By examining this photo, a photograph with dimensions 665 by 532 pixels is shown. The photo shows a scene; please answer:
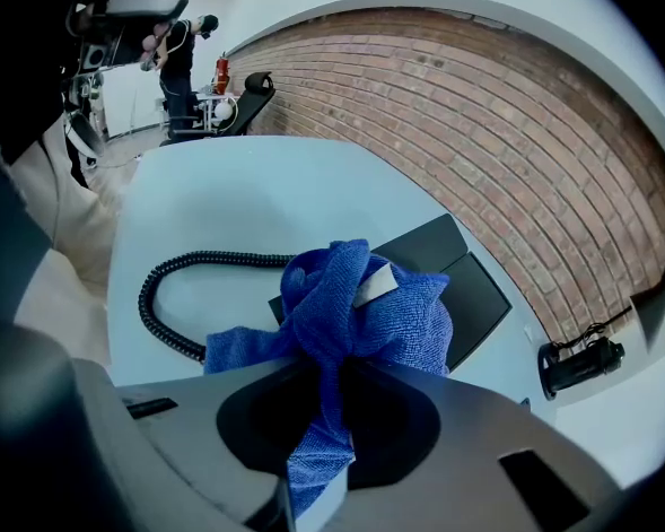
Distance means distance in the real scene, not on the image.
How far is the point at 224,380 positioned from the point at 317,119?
1210 mm

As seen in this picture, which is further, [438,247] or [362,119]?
[362,119]

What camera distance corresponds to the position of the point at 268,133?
1.335 m

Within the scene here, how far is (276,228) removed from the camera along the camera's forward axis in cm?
22.7

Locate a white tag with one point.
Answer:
[376, 285]

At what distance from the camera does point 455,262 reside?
0.424ft

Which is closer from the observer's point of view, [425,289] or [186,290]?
[425,289]

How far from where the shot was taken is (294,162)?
1.240ft

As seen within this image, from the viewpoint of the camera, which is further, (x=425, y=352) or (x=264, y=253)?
(x=264, y=253)

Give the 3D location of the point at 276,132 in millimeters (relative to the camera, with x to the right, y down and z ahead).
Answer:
(-492, -1157, 1226)

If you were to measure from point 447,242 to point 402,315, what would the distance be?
0.091m

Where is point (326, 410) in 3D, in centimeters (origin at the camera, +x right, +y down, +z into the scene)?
(-0.4, 9.5, 9.3)

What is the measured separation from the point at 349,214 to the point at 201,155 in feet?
1.226

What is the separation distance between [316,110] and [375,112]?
455mm

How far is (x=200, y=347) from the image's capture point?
0.113m

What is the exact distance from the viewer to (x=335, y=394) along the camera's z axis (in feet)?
0.299

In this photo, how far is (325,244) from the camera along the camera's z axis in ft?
0.777

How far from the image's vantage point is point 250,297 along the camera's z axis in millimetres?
162

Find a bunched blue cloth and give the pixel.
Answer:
(351, 315)
